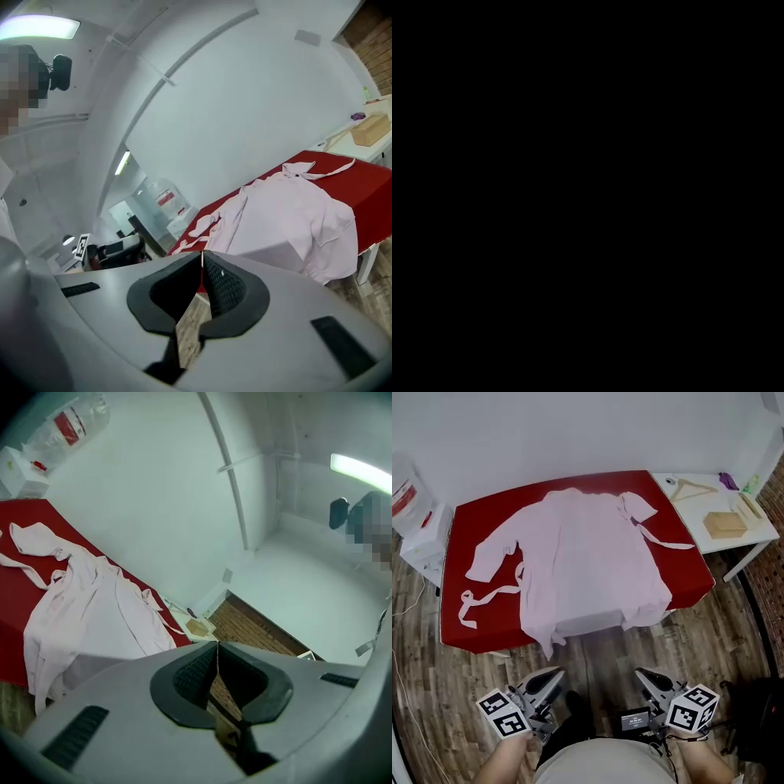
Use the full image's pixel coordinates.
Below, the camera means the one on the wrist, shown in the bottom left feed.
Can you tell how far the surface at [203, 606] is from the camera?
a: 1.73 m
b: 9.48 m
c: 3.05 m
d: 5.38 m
a: 1.73 m
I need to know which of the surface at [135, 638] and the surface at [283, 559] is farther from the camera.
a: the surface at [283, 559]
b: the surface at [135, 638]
a: the surface at [283, 559]
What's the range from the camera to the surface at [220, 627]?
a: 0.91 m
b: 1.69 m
b: 1.69 m
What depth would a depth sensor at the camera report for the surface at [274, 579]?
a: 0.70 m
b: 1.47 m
b: 1.47 m
